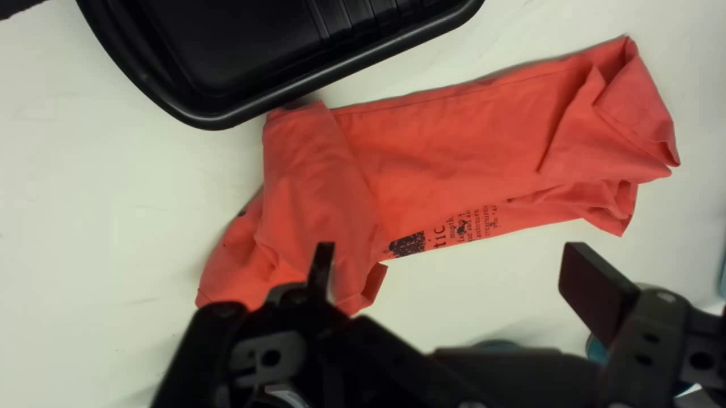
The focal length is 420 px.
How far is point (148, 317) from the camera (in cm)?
41.2
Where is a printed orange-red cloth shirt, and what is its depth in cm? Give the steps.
Pixel: (434, 169)
Endpoints: (227, 230), (674, 136)
Apparent span = sqrt((674 - 227)^2 + (230 - 136)^2) = 457 px
Actual span ≈ 39.1 cm
Depth = focal length * actual span / apparent span = 420 * 39.1 / 457 = 35.9 cm
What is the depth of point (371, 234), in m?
0.32
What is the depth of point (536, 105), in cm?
34.0
